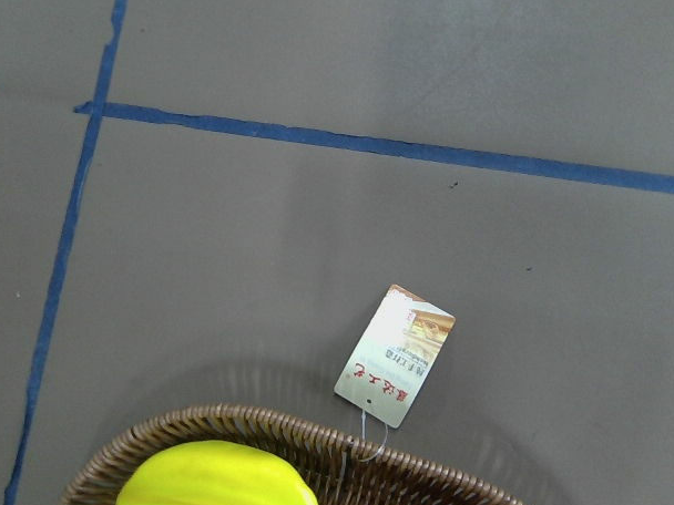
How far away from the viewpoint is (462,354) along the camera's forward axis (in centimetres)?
29.5

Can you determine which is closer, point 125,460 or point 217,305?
point 125,460

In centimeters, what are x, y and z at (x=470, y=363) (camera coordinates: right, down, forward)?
(7.7, 6.4, 29.4)

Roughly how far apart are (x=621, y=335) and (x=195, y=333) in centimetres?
25.0

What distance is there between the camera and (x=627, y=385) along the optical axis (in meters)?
0.280

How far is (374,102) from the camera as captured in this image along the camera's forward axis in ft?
1.040

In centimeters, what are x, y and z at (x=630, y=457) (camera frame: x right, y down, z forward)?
(15.9, 11.2, 27.7)

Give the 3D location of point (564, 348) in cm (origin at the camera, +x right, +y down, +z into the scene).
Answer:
(12.8, 5.4, 28.7)

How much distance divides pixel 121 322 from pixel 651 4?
377 mm

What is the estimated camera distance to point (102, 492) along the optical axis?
0.942ft

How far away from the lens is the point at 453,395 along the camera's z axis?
11.57 inches

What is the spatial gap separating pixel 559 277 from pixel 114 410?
28.3 centimetres

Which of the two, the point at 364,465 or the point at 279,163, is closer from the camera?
the point at 364,465

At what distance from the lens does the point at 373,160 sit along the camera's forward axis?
1.031 feet

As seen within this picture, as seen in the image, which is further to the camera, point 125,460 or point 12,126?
point 12,126

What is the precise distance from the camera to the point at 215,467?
0.863ft

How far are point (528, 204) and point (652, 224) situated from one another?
6.8 centimetres

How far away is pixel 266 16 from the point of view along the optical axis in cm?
33.4

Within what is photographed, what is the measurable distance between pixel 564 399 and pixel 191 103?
0.955ft

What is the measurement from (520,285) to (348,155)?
5.04 inches

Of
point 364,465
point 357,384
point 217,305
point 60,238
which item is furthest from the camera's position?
point 60,238

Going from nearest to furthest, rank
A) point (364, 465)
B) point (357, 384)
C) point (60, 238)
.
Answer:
point (364, 465), point (357, 384), point (60, 238)

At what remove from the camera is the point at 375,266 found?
0.308 metres
